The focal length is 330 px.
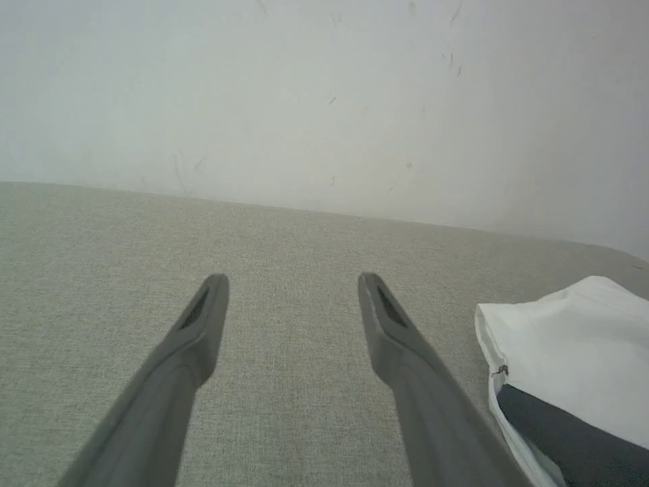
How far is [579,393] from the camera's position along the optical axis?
234mm

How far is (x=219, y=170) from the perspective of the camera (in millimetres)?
541

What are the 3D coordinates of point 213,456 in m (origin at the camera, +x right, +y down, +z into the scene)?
(-0.061, 0.117, 0.179)

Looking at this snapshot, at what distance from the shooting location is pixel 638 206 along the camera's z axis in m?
0.694

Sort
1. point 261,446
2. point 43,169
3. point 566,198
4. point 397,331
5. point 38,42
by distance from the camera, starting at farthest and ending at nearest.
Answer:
1. point 566,198
2. point 43,169
3. point 38,42
4. point 261,446
5. point 397,331

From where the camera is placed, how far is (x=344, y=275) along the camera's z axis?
32.4cm

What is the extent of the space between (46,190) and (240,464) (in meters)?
0.415

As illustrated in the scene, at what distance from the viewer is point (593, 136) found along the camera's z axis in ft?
1.922

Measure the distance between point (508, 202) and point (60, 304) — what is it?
0.694 meters

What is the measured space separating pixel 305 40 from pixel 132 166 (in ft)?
1.094

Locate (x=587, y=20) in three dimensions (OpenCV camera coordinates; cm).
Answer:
(38.2, -32.3, 47.1)

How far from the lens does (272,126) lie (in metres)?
0.508

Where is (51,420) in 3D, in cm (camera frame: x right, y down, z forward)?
(-15.4, 10.0, 17.5)

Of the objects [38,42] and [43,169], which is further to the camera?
[43,169]

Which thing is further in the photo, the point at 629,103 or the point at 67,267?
the point at 629,103

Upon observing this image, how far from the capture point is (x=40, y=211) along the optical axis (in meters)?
0.340

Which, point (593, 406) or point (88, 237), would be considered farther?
point (88, 237)

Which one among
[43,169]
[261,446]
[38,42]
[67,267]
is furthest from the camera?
[43,169]

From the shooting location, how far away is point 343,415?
21.0 cm

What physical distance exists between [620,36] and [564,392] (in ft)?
1.845

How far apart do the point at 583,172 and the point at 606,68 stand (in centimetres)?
18.3

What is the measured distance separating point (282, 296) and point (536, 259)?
0.331 metres

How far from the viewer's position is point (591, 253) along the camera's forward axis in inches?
18.92
